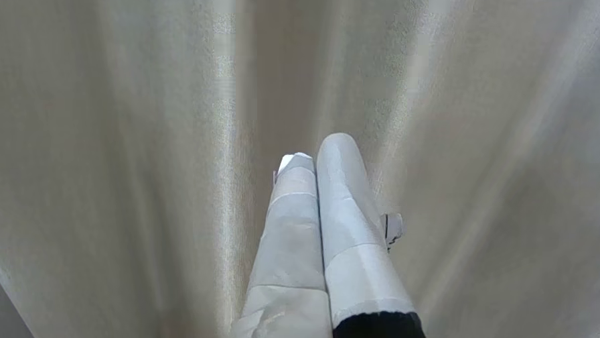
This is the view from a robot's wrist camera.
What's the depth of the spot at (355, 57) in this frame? Approximately 26.1 centimeters.
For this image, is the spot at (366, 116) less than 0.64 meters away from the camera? yes
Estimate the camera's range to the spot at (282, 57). 25.6 centimeters, roughly.
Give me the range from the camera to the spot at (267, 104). Roughly 27.3 centimeters from the viewpoint.
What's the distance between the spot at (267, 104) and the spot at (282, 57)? 3.2 centimeters or so.
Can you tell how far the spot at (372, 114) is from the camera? Roughly 28.0 centimeters from the viewpoint.
